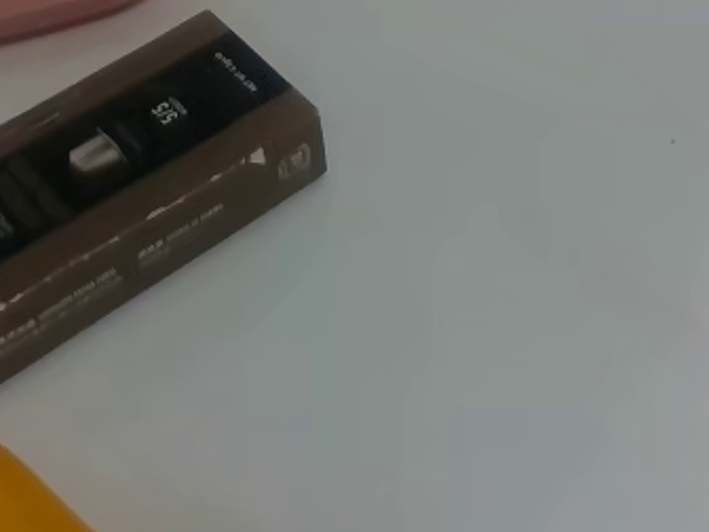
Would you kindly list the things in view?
Brown box, pink object, orange-yellow object, pale surface
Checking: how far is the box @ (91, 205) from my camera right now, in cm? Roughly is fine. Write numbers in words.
forty-two centimetres
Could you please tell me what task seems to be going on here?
No clear task can be made out, though the camera is looking down at items on a pale surface.
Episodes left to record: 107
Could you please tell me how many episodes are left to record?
There are 107 episodes left to record.
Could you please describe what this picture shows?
A dark brown box with a black panel and a picture of a capsule lies on a pale surface, with parts of a pink object and an orange-yellow object at the left edges.
